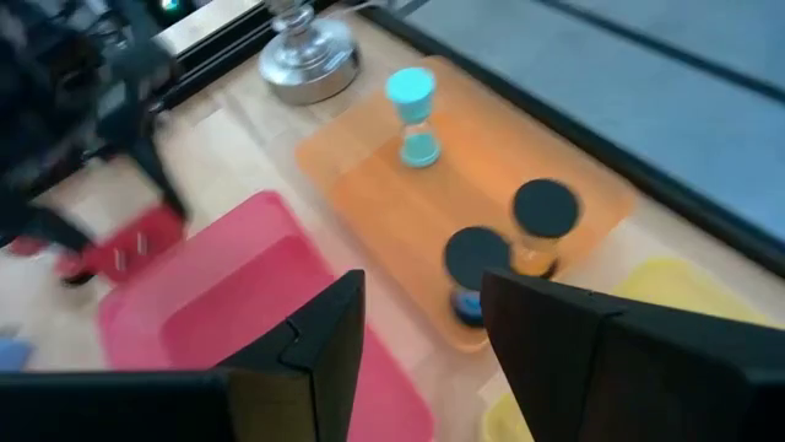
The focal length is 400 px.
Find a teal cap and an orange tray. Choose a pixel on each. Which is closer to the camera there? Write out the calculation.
Teal cap: pixel (412, 81), depth ≈ 36.3 cm
Orange tray: pixel (405, 206), depth ≈ 41.5 cm
Depths: 36.3 < 41.5
Closer to the camera: teal cap
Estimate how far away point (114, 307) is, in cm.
34.6
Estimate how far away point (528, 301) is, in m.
0.08
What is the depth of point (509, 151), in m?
0.43
